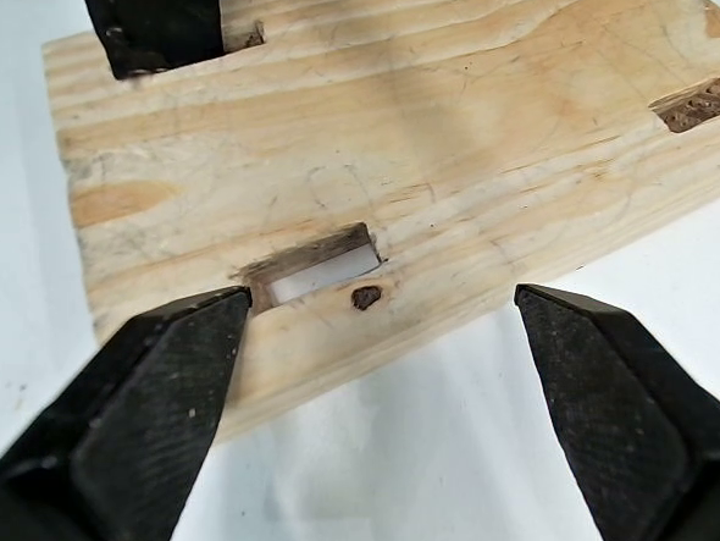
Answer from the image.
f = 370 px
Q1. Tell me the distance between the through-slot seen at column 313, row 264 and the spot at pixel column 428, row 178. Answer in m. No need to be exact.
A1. Around 0.05 m, point to point.

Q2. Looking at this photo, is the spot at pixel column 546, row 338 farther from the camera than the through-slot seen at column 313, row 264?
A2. No.

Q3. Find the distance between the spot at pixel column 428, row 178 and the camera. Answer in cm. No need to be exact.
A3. The depth is 12 cm.

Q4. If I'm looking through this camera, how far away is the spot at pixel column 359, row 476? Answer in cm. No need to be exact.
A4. Estimated at 10 cm.

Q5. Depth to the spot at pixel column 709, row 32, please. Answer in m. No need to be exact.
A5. The depth is 0.15 m.

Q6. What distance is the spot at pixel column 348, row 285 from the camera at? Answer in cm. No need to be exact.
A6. About 11 cm from the camera.

